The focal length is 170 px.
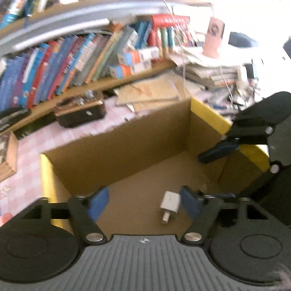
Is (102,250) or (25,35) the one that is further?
(25,35)

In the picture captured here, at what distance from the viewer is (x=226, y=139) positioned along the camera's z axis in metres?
0.17

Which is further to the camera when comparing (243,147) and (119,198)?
(119,198)

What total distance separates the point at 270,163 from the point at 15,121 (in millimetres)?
589

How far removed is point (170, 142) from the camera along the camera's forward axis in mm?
285

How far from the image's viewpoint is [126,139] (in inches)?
9.26

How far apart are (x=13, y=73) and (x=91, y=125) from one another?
0.32 meters

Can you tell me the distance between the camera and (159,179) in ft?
0.94

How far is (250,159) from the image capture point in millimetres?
179

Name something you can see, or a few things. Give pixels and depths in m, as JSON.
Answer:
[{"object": "cardboard box", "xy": [127, 143], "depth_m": 0.241}, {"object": "white charger", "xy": [170, 205], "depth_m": 0.221}, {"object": "pink-checked tabletop", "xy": [27, 143], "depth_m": 0.392}]

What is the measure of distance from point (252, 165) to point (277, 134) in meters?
0.08

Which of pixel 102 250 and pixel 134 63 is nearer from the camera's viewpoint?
pixel 102 250

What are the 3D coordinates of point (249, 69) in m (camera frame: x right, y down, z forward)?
(0.388, -0.284, 0.489)

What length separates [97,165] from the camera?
23.8 centimetres

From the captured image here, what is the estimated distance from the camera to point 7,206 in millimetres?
249

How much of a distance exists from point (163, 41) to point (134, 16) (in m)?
0.17

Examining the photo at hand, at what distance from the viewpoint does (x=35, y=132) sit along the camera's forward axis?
426mm

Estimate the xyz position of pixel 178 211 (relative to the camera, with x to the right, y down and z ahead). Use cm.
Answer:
(5.1, 10.1, 24.0)
